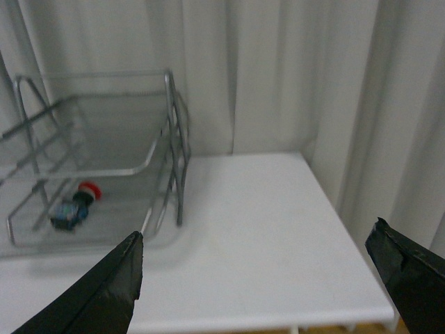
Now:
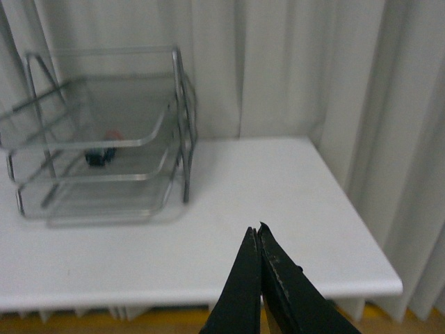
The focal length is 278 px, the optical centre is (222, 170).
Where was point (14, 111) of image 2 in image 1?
[5, 137]
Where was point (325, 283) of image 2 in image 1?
[317, 311]
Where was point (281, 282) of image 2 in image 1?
on the gripper
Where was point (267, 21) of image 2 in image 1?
[258, 41]
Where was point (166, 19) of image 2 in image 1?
[158, 40]
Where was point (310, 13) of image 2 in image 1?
[301, 34]
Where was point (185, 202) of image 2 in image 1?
[179, 225]
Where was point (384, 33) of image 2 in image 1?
[373, 54]
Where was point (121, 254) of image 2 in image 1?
hidden
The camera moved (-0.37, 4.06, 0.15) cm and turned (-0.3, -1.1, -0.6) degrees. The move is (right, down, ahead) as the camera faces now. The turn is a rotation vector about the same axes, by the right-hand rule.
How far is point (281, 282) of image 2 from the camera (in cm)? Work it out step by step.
Match in image 1: it moves with the camera, so can't triangulate
Estimated depth ~ 7.1 cm
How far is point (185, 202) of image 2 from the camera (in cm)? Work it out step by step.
Match in image 1: (179, 225)
Lens distortion: small
Without the rotation = (179, 225) rotated by (0.3, 1.1, 0.6) degrees = (184, 223)
Disparity in y = 223 - 202 = 21 px
Pixels from centre = 223 - 170 = 53 px
Depth = (focal length * move down - pixels from centre * move ahead) / disparity = (278 * 4.06 - 53 * 0.15) / 21 = (1128.68 - 7.95) / 21 = 1120.73 / 21 = 53.4 cm
